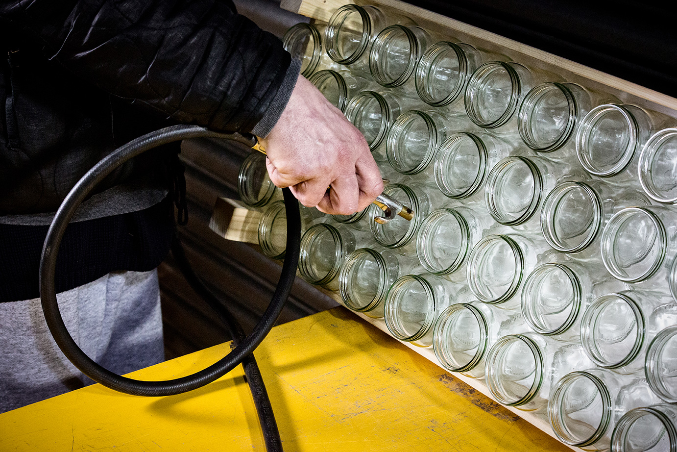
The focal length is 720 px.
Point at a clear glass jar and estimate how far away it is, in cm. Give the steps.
Location: (583, 213)
Edge pixels: (543, 235), (635, 190)
Size in pixels = √((635 − 543)² + (235 − 190)²) = 102 px
True size ≈ 10.9 cm
Distance = focal length × true size / size in pixels = 720 × 10.9 / 102 = 76.9 cm
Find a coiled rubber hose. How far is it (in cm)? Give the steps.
Location: (54, 249)
Edge pixels: (103, 160), (206, 384)
Size in pixels = √((206 − 103)² + (384 − 160)²) = 247 px
True size ≈ 25.3 cm
Distance = focal length × true size / size in pixels = 720 × 25.3 / 247 = 73.7 cm
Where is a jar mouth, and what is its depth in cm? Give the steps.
Location: (634, 244)
Edge pixels: (625, 281), (641, 207)
Size in pixels = √((641 − 625)² + (281 − 207)²) = 76 px
True size ≈ 7.6 cm
Distance = focal length × true size / size in pixels = 720 × 7.6 / 76 = 72.0 cm
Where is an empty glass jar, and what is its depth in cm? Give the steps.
Location: (468, 162)
Edge pixels: (437, 186), (499, 137)
Size in pixels = √((499 − 437)² + (186 − 137)²) = 79 px
True size ≈ 9.3 cm
Distance = focal length × true size / size in pixels = 720 × 9.3 / 79 = 84.8 cm
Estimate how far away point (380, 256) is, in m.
0.925
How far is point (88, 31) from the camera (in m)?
0.652
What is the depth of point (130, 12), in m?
0.655
